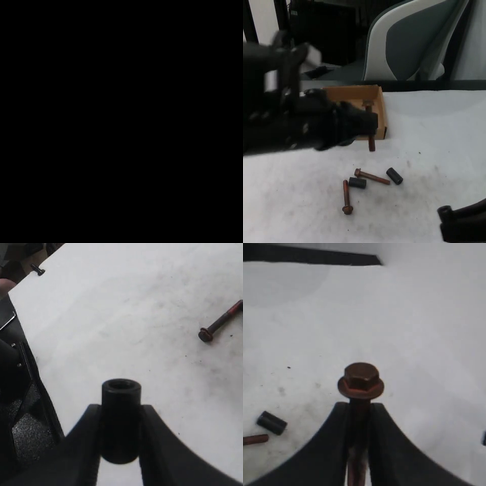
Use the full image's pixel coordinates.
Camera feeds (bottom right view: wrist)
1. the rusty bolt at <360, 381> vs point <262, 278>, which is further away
I'd go with point <262, 278>.
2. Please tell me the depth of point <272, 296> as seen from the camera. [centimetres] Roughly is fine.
Maybe 44 cm.
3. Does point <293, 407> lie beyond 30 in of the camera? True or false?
false
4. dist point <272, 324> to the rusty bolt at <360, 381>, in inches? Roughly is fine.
Somewhere around 14 in.
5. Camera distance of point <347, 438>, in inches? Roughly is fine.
4 in, roughly.
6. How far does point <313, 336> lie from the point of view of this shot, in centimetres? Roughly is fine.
44 cm from the camera.
